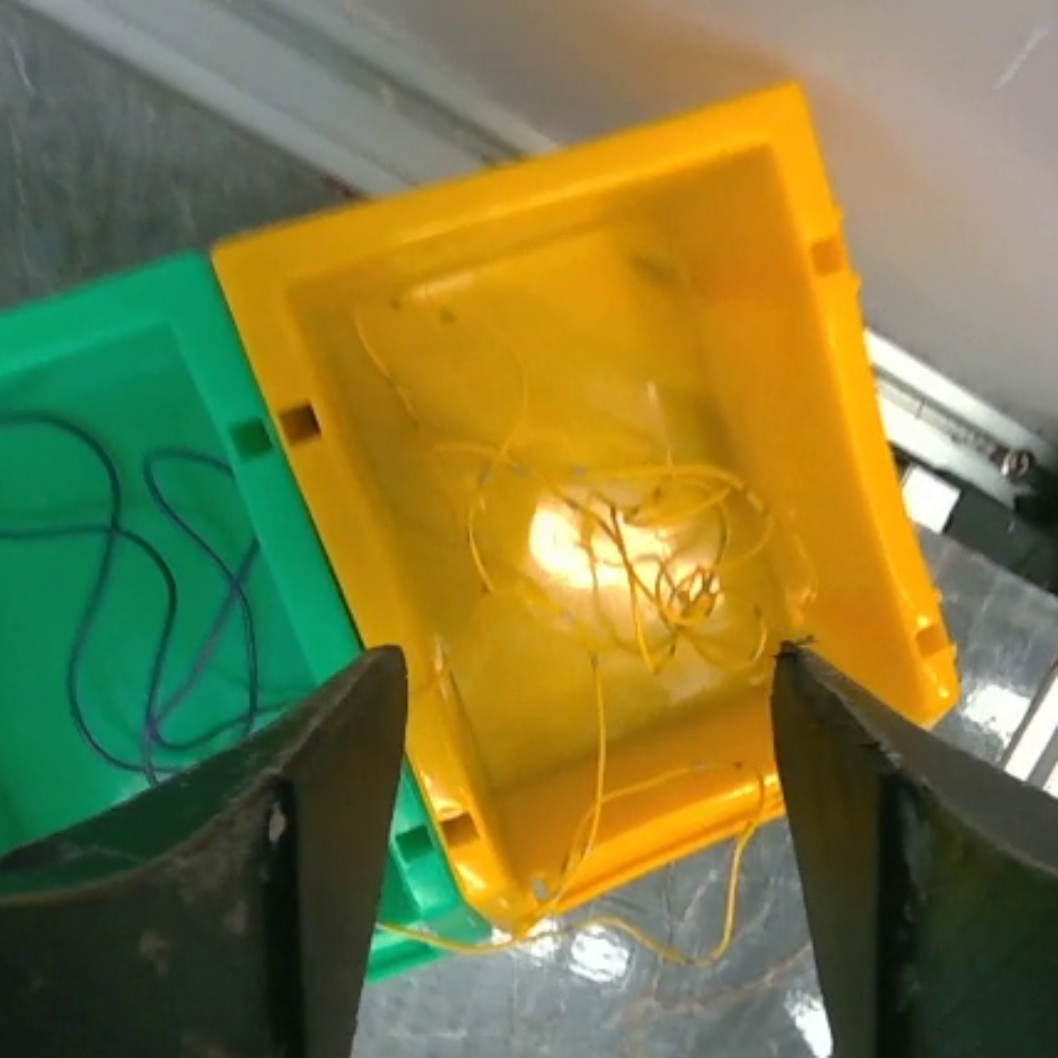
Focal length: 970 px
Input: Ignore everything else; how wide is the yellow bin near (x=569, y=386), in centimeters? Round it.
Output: 12 cm
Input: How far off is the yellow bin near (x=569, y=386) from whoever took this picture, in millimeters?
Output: 268 mm
